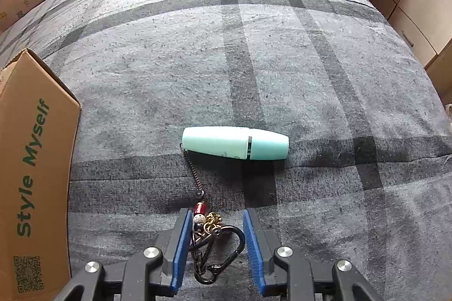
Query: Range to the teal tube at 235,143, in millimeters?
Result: 158 mm
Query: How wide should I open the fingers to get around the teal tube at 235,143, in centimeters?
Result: 2.6 cm
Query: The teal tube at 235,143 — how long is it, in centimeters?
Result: 8.9 cm
